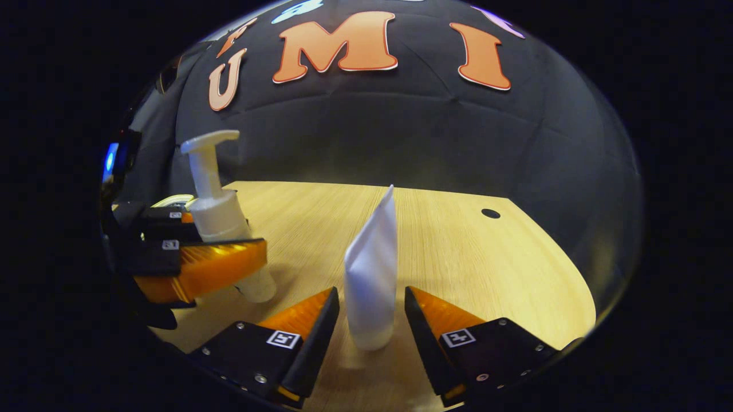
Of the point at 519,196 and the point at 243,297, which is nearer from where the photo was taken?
the point at 243,297

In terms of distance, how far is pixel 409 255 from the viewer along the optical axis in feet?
0.887

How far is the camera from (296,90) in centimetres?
37.1

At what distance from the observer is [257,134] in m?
0.481

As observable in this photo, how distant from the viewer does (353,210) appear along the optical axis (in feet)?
1.348

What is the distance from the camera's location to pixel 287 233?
0.327 metres

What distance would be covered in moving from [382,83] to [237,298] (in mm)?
544

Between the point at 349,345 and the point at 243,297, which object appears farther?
the point at 243,297

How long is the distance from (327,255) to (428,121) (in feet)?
1.328

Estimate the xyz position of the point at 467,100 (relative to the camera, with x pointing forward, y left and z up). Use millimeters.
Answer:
(319, -241, 304)

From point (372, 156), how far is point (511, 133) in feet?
1.331

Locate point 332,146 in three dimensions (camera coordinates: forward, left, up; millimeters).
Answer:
(483, 97, 205)

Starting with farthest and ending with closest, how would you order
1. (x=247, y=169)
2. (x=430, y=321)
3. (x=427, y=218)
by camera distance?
(x=247, y=169)
(x=427, y=218)
(x=430, y=321)

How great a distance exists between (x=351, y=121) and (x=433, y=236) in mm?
368

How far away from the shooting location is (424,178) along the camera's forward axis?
0.498 metres

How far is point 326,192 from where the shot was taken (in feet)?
1.664

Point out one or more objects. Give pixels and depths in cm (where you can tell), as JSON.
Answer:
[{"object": "wooden table", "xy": [458, 258], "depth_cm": 25.6}, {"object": "white tube", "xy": [372, 274]}, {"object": "suitcase", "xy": [172, 199]}]

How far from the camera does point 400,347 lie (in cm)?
13.1
